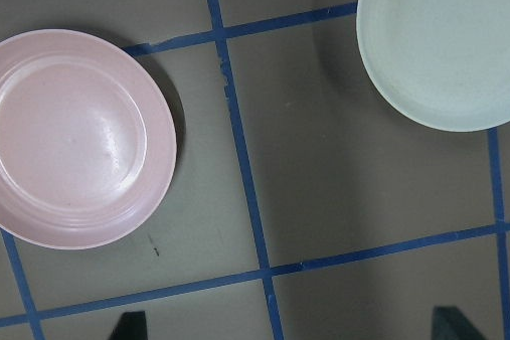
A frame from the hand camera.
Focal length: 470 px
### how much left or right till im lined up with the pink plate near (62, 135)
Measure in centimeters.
left by 19.3

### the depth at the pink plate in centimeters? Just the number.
44.3

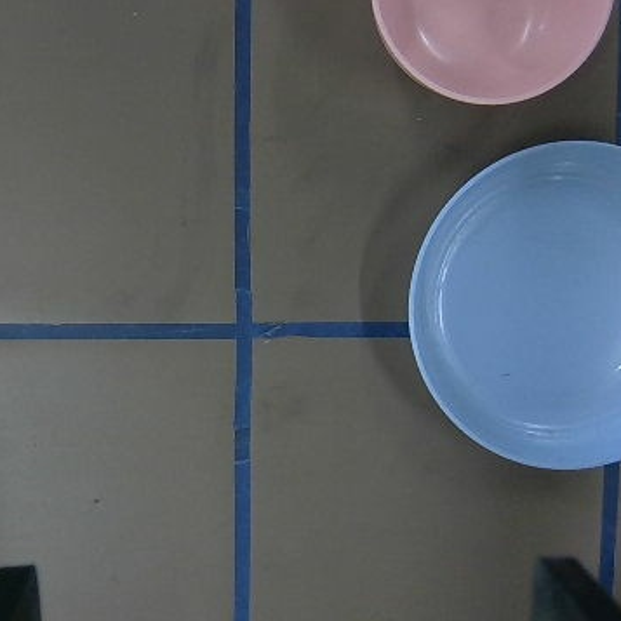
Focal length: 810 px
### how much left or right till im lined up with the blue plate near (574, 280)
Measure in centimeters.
right by 21.0

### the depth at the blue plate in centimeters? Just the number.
51.0

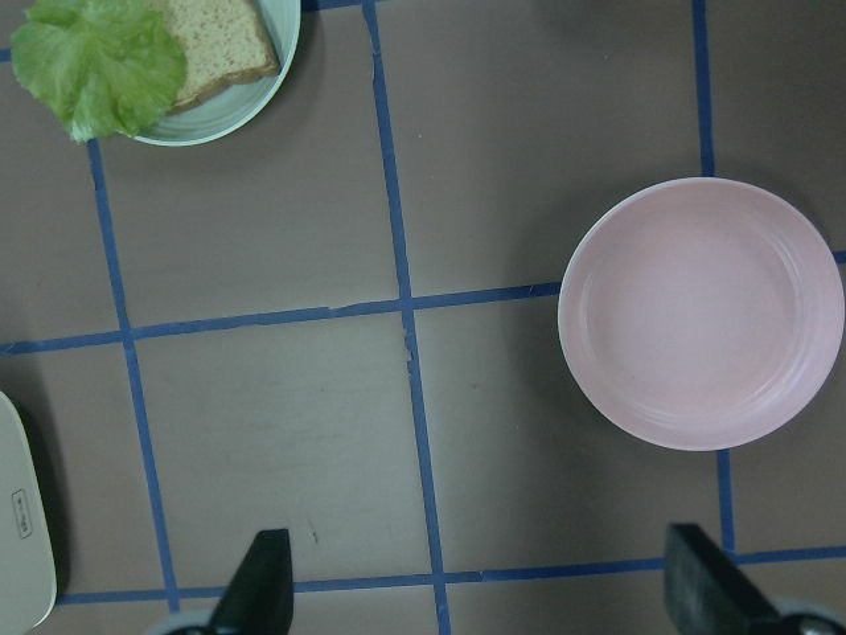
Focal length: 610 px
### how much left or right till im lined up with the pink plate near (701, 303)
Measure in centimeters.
right by 19.8

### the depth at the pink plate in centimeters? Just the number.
47.6

